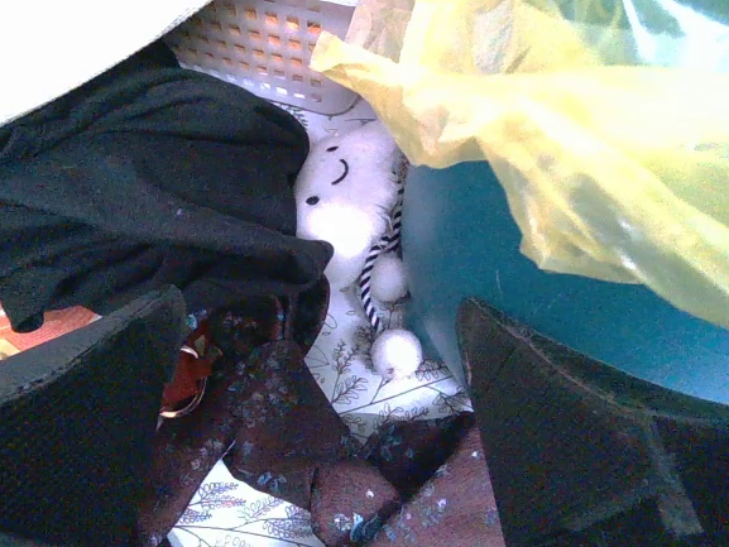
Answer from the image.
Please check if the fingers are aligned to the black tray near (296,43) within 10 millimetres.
No black tray in view.
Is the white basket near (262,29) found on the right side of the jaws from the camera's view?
No.
